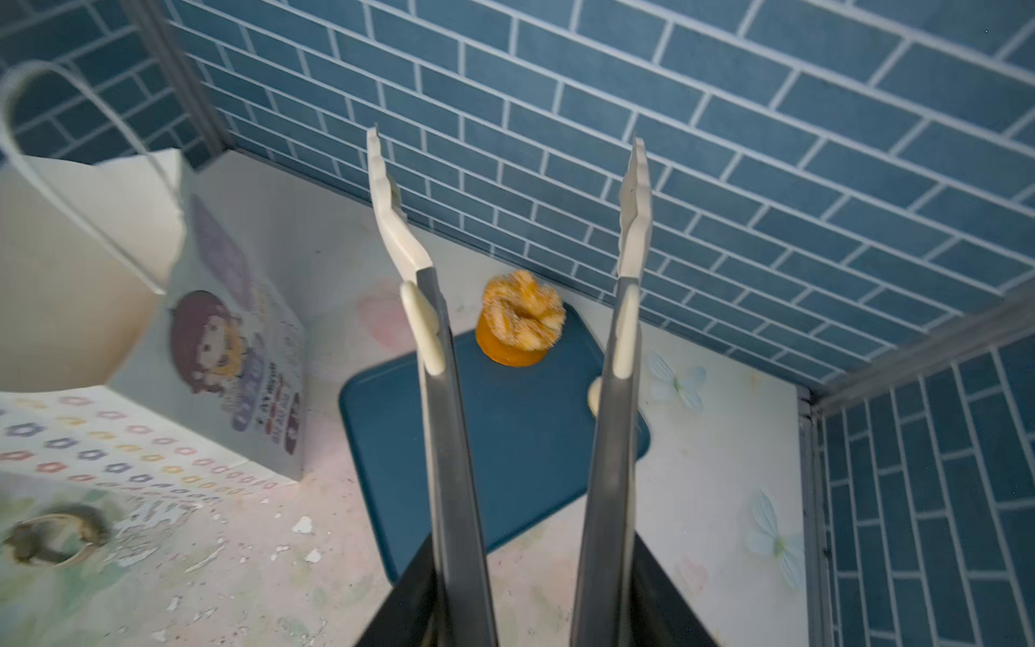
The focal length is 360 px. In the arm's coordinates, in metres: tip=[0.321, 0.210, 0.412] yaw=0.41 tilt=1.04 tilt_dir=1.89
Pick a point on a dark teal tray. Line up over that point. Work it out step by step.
Dark teal tray: at (516, 449)
Spot straight below the gripper: (473, 577)
Gap right in the image ≈ 0.050 m
Gap up in the image ≈ 0.141 m
Image right, in the arm's axes = (cos(yaw), sin(yaw)) = (cos(0.41), sin(0.41)) = (0.917, 0.399)
Image up, in the arm's axes = (-sin(yaw), cos(yaw)) = (-0.399, 0.917)
Move = gap right × image right + gap up × image up = 0.050 × (0.917, 0.399) + 0.141 × (-0.399, 0.917) = (-0.010, 0.149) m
Target = tip + move = (0.321, 0.210) + (-0.010, 0.149) = (0.311, 0.359) m
Length of the move = √((-0.010)² + 0.149²) = 0.149 m
Lined up already (within 0.02 m)? 0.149 ≥ 0.02, so no
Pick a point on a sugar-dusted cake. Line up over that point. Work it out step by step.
Sugar-dusted cake: at (521, 319)
Spot straight below the gripper: (473, 577)
Gap right in the image ≈ 0.045 m
Gap up in the image ≈ 0.281 m
Image right, in the arm's axes = (cos(yaw), sin(yaw)) = (cos(0.41), sin(0.41)) = (0.917, 0.399)
Image up, in the arm's axes = (-sin(yaw), cos(yaw)) = (-0.399, 0.917)
Move = gap right × image right + gap up × image up = 0.045 × (0.917, 0.399) + 0.281 × (-0.399, 0.917) = (-0.071, 0.276) m
Target = tip + move = (0.321, 0.210) + (-0.071, 0.276) = (0.250, 0.486) m
Length of the move = √((-0.071)² + 0.276²) = 0.285 m
Lined up already (within 0.02 m)? 0.285 ≥ 0.02, so no
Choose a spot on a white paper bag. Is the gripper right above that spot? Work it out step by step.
White paper bag: at (185, 348)
Spot straight below the gripper: (473, 577)
Gap right in the image ≈ -0.232 m
Gap up in the image ≈ 0.137 m
Image right, in the arm's axes = (cos(yaw), sin(yaw)) = (cos(0.41), sin(0.41)) = (0.917, 0.399)
Image up, in the arm's axes = (-sin(yaw), cos(yaw)) = (-0.399, 0.917)
Move = gap right × image right + gap up × image up = -0.232 × (0.917, 0.399) + 0.137 × (-0.399, 0.917) = (-0.267, 0.033) m
Target = tip + move = (0.321, 0.210) + (-0.267, 0.033) = (0.054, 0.243) m
Length of the move = √((-0.267)² + 0.033²) = 0.269 m
Lined up (within 0.02 m)? 0.269 ≥ 0.02, so no
